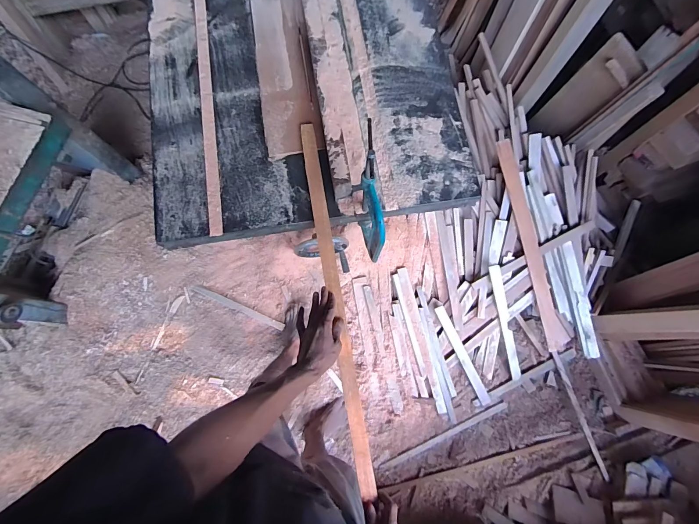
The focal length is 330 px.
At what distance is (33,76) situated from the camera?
165.6cm

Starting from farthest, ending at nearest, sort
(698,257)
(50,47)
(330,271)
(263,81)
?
(50,47) > (698,257) > (263,81) > (330,271)

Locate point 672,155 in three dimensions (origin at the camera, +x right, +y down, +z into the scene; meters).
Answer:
(1.175, -0.389, 1.222)

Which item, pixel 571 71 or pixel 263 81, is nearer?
pixel 263 81

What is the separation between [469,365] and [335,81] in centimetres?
111.2

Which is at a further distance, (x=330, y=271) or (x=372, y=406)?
(x=372, y=406)

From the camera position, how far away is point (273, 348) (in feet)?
4.304

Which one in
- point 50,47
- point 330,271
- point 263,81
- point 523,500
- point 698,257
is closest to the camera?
point 330,271

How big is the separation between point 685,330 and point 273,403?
145.8 centimetres

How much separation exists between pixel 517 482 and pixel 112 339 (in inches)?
66.77

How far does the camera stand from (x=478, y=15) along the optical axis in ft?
4.822

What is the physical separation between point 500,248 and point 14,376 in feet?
6.817

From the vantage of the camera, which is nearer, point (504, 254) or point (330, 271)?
point (330, 271)

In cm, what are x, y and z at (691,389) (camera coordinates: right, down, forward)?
(144.7, 54.1, 141.6)

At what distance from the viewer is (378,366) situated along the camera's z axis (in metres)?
1.313

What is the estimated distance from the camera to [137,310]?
4.327ft

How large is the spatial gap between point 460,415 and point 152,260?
1387mm

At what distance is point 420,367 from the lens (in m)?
1.316

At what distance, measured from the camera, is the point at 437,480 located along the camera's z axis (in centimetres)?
131.1

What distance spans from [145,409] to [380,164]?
1.265 meters

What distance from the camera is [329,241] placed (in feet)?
2.251

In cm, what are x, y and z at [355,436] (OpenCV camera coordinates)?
(1.0, 32.1, 60.6)

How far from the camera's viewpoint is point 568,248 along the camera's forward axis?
129.1 centimetres
